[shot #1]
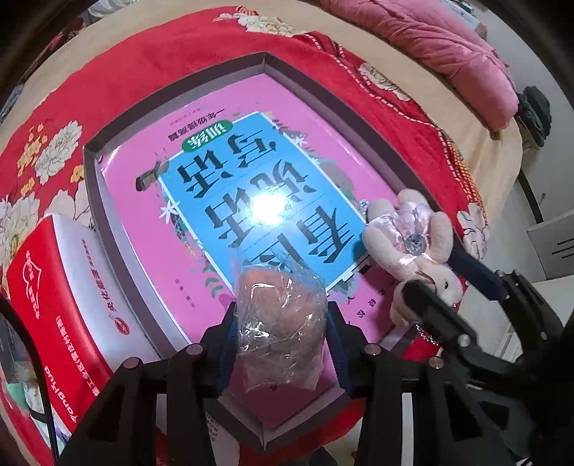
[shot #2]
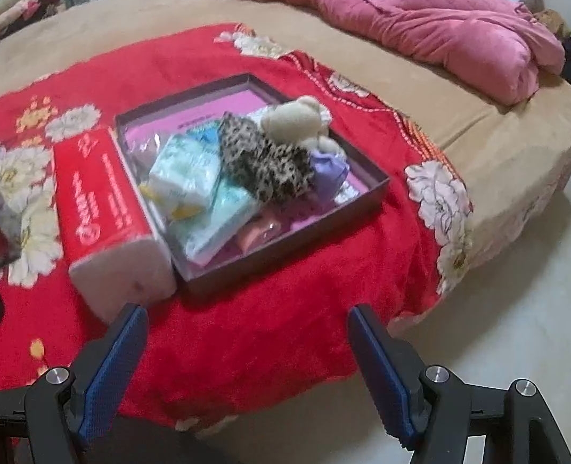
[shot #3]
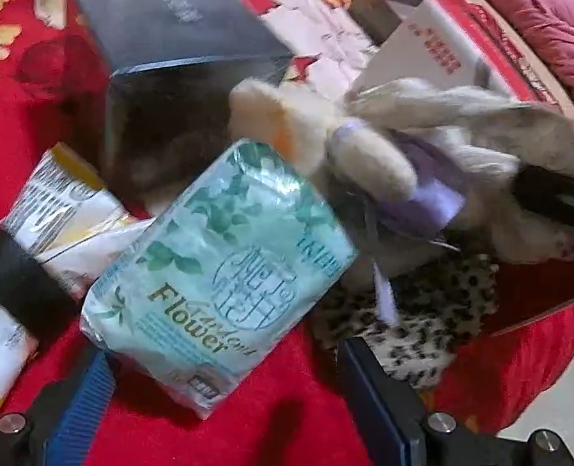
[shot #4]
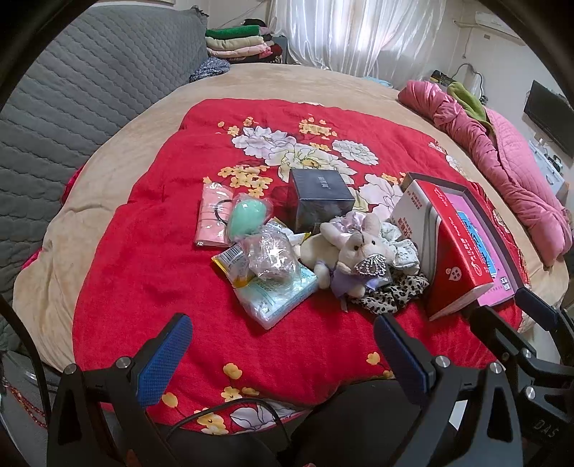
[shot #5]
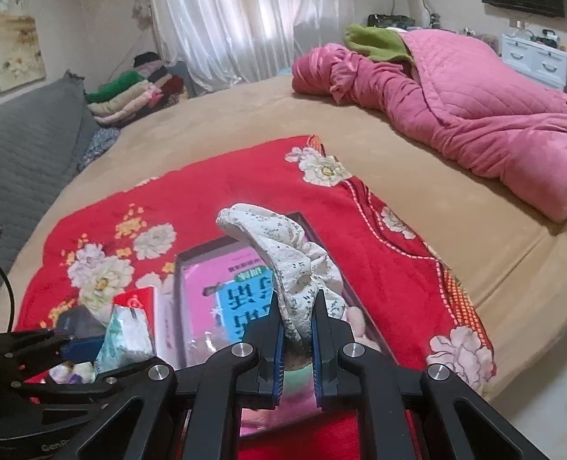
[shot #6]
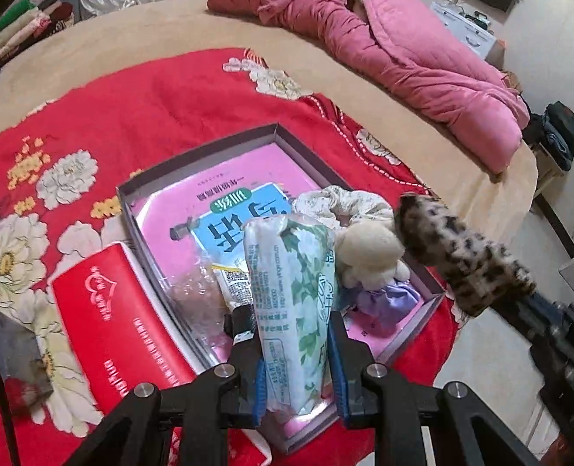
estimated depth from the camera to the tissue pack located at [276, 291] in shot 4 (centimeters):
21.1
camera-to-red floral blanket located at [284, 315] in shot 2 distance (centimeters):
27.4
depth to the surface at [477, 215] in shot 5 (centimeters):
39.7
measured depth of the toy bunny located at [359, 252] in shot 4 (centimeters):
19.4
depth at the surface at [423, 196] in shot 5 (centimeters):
46.7
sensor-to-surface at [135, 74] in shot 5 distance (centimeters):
152.0
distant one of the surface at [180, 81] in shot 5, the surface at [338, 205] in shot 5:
surface at [180, 81] in shot 5
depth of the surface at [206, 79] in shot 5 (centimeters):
235.7
